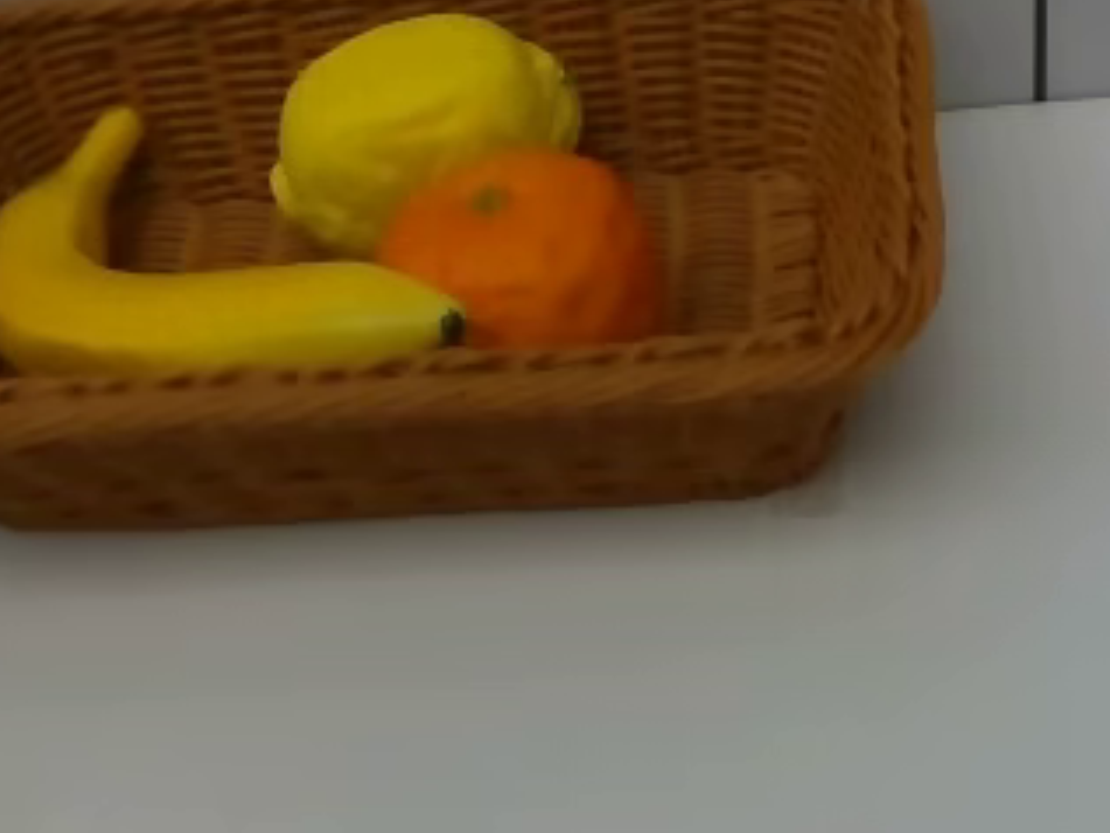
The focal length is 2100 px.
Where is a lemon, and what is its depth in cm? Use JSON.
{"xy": [414, 99], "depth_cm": 56.6}
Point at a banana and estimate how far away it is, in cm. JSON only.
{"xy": [71, 316], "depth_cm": 55.1}
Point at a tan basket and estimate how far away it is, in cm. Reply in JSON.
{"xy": [758, 82], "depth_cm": 63.3}
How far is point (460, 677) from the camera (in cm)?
53.0
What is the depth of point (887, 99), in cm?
56.9
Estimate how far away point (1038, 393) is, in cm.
58.0
